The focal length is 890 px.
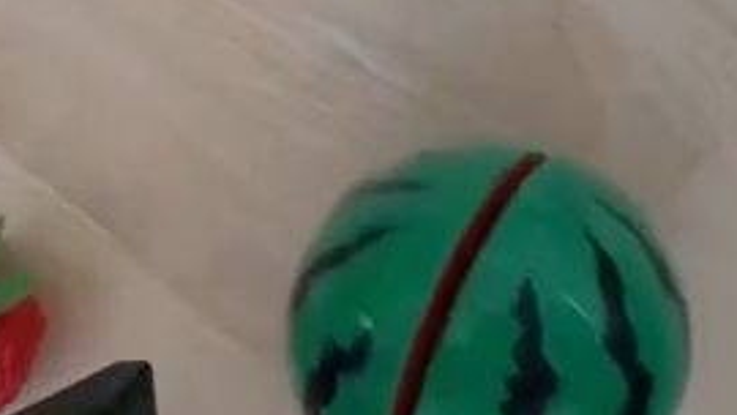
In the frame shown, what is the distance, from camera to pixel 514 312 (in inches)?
4.70

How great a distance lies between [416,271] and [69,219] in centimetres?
8.8

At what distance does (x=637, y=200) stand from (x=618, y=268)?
0.047 m

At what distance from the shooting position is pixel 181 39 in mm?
170

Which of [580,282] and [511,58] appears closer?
[580,282]

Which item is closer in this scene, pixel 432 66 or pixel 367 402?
pixel 367 402

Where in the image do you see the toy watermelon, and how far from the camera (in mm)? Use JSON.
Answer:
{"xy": [489, 339], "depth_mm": 119}

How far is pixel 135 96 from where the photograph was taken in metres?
0.173

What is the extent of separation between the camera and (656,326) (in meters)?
0.127

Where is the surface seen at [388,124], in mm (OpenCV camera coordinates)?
(4, -16, 169)

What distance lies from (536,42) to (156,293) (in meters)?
0.090

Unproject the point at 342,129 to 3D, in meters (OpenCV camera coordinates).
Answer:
(-0.005, -0.015, 0.170)

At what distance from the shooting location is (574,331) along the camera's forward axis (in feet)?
0.393

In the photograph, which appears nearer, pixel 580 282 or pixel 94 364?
pixel 580 282

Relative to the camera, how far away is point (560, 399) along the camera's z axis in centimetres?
12.0

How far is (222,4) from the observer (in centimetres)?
16.8

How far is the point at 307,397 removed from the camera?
0.438 ft
